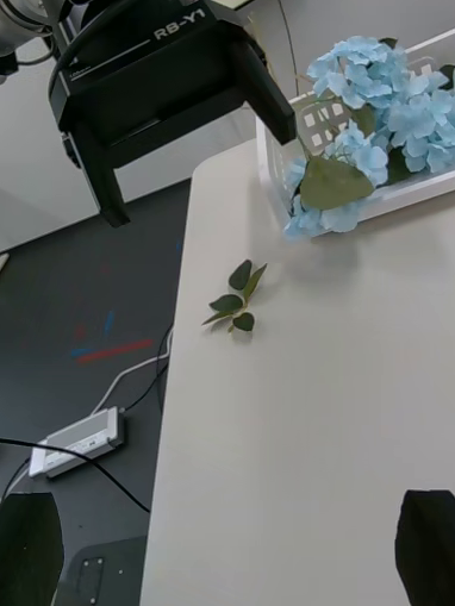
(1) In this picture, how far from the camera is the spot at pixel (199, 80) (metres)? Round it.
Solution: The z-distance from the camera to the spot at pixel (199, 80) is 0.3 m.
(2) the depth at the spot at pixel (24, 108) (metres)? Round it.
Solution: The distance between the lens and the spot at pixel (24, 108) is 2.4 m.
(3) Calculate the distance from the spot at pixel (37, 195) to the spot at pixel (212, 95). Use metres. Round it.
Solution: The spot at pixel (37, 195) and the spot at pixel (212, 95) sit about 2.9 m from each other.
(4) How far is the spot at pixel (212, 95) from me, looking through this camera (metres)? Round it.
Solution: The z-distance from the camera to the spot at pixel (212, 95) is 0.3 m.
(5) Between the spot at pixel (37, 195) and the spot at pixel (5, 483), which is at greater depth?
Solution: In terms of distance to the camera, between the spot at pixel (37, 195) and the spot at pixel (5, 483) the larger belongs to the spot at pixel (37, 195).
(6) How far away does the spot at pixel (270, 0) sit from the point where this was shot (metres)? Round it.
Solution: As far as I can tell, the spot at pixel (270, 0) is 2.0 m from the camera.
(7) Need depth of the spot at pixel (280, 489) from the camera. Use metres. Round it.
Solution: From where the picture was taken, the spot at pixel (280, 489) is about 0.5 m away.
